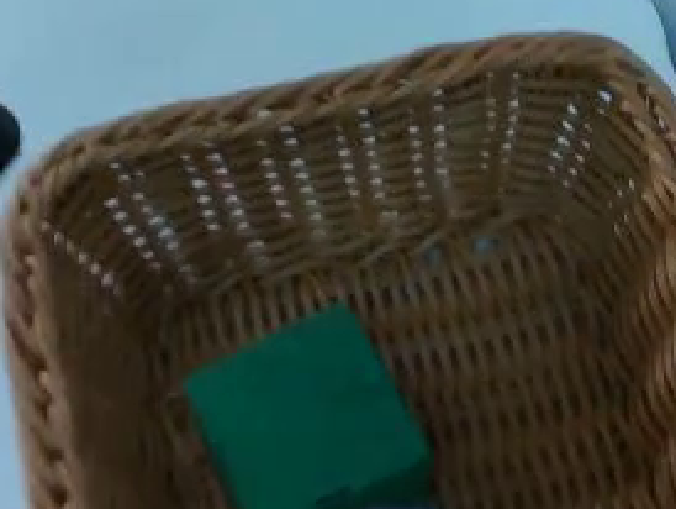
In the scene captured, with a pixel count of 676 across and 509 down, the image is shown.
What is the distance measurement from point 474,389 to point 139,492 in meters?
0.102

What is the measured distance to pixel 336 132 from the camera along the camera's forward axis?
0.429m

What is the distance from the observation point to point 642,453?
428 mm

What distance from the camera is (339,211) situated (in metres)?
0.449

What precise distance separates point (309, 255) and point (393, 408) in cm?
8.6

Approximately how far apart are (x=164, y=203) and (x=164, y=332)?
4.2 centimetres

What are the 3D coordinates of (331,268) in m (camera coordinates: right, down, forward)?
(-0.002, 0.004, 0.458)

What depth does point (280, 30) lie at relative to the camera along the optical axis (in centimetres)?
51.8

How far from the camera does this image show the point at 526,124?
44.1cm

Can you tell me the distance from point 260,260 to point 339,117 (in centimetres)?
5.6

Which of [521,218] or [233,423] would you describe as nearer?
[233,423]

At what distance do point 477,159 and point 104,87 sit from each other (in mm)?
139

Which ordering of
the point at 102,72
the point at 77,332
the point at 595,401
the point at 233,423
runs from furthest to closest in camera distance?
the point at 102,72
the point at 595,401
the point at 77,332
the point at 233,423

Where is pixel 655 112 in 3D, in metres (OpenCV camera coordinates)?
(0.090, -0.040, 0.423)

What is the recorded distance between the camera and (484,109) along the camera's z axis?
1.428 feet

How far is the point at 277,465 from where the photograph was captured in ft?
1.238

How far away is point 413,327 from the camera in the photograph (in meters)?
0.450

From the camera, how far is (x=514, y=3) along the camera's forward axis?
0.520m

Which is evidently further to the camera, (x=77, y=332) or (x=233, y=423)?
(x=77, y=332)

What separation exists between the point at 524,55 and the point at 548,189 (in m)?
0.047

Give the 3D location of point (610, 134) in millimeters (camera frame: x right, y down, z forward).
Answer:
(79, -35, 434)

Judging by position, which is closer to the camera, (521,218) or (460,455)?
(460,455)

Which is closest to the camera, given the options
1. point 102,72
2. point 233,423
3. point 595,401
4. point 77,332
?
point 233,423
